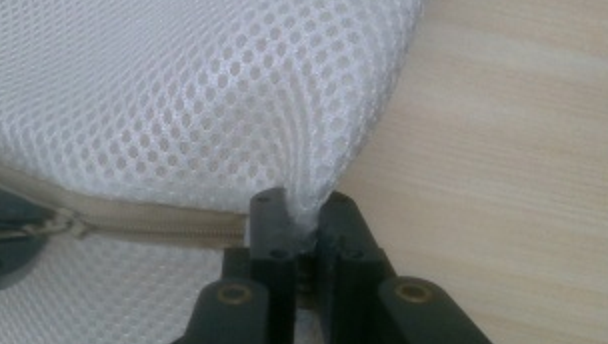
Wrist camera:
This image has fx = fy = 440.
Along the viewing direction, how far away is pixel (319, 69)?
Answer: ~95 mm
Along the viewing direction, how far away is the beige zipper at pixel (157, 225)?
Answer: ~116 mm
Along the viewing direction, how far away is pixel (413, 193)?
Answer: ~171 mm
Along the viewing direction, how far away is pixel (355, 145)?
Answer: ~97 mm
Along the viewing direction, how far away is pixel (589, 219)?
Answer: ~172 mm
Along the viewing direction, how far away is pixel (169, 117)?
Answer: ~103 mm
